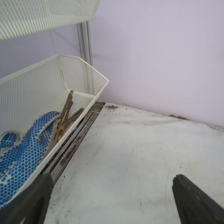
Advance the TCP 6 cm along its approach direction: would it remain short of the blue-dotted glove at (5,161)? Yes or no? yes
Left or right of the gripper: the blue-dotted glove at (5,161)? left
